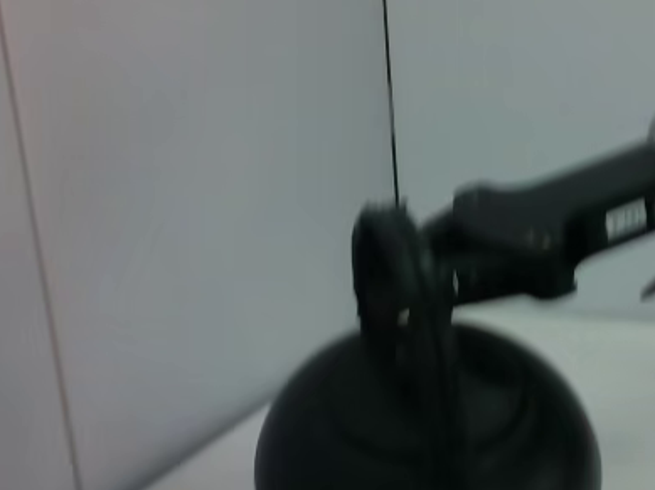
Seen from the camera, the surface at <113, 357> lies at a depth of 23.0 inches.
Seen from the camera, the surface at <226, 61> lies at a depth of 25.8 inches.
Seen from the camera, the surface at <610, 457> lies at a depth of 25.3 inches.
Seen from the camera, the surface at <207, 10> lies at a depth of 25.0 inches.
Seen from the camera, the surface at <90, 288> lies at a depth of 22.2 inches.
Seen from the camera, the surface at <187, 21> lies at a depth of 24.4 inches.
